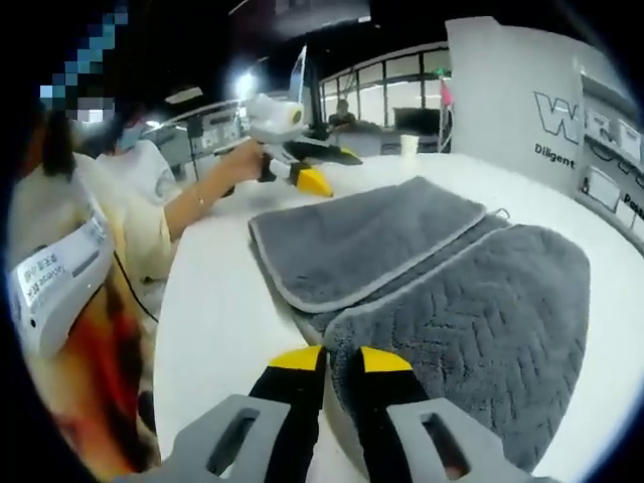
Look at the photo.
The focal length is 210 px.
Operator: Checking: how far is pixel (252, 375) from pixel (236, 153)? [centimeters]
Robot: 32.9 centimeters or so.
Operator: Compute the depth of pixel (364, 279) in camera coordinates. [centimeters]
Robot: 18.3 centimeters.
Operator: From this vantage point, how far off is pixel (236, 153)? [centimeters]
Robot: 30.5 centimeters, roughly.
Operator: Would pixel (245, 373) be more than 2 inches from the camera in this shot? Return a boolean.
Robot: True
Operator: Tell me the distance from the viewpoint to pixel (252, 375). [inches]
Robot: Close to 4.6 inches.
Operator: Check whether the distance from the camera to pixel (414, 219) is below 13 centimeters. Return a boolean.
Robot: False
